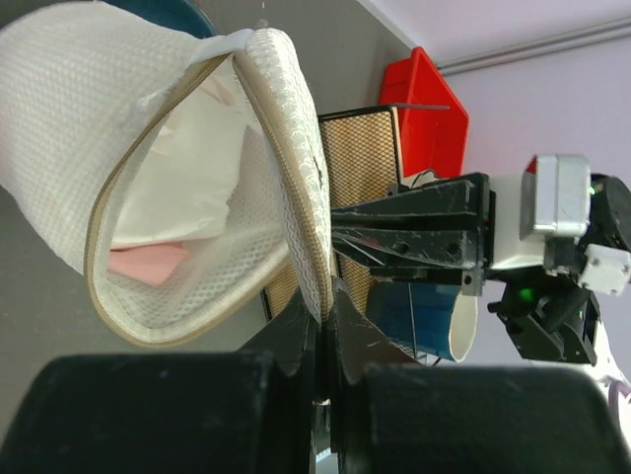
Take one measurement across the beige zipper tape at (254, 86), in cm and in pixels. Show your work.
Physical size ~ 7.7 cm
Opposite edges: (244, 52), (332, 306)
Apparent size = sqrt((332 - 244)**2 + (306 - 52)**2) = 269 px
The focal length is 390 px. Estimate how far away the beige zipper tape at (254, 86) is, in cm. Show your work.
Distance = focal length * physical size / apparent size = 390 * 7.7 / 269 = 11.2 cm
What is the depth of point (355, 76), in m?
0.709
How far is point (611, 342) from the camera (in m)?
0.683
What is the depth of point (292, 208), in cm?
10.6
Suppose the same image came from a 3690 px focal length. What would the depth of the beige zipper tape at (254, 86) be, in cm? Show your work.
Distance = focal length * physical size / apparent size = 3690 * 7.7 / 269 = 105.6 cm
